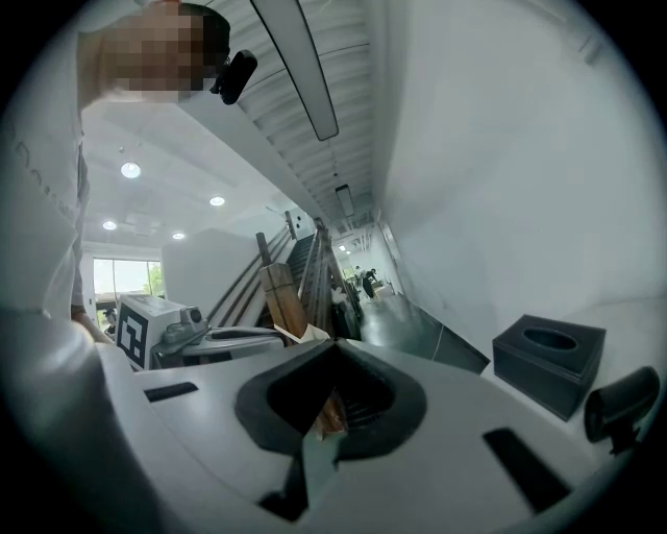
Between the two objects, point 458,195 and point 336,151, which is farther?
point 336,151

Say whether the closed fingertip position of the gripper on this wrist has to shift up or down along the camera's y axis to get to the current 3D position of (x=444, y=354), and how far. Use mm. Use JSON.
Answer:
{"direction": "down", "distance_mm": 882}

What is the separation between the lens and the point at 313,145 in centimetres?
157.4

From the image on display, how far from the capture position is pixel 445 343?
1.381 m

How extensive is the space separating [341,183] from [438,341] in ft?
9.096

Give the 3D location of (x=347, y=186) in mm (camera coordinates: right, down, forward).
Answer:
(223, -1095, 2139)

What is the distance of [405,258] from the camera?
2555 millimetres

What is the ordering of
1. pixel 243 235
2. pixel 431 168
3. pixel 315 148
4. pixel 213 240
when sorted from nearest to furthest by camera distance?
pixel 431 168 → pixel 315 148 → pixel 213 240 → pixel 243 235

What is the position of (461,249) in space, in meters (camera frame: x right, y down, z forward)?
(0.922, -0.082, 0.930)

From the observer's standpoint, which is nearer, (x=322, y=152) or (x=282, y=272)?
(x=282, y=272)

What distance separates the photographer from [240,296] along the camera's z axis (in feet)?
7.531

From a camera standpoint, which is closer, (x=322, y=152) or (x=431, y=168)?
(x=431, y=168)

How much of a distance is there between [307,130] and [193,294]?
2.356 metres

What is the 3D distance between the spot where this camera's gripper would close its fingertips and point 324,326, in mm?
1637

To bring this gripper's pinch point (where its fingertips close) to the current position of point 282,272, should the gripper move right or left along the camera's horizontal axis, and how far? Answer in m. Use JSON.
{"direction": "left", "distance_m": 0.308}

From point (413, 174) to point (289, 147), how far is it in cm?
133.6

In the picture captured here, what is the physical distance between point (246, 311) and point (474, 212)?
2.940m

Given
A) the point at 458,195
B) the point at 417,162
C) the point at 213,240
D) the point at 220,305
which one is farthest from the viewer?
the point at 213,240

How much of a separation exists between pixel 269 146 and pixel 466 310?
2.366 metres

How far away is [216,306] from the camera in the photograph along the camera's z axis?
182.2cm

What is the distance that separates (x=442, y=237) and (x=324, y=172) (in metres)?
1.833

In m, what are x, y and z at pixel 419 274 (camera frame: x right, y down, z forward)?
(1.286, 0.199, 2.123)

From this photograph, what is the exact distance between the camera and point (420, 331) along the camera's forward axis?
6.307 feet

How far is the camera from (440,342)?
4.740ft

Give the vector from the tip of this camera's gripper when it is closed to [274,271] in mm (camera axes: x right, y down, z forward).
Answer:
(-354, 12, 835)

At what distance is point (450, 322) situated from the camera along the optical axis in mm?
1430

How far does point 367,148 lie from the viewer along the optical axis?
1.869 metres
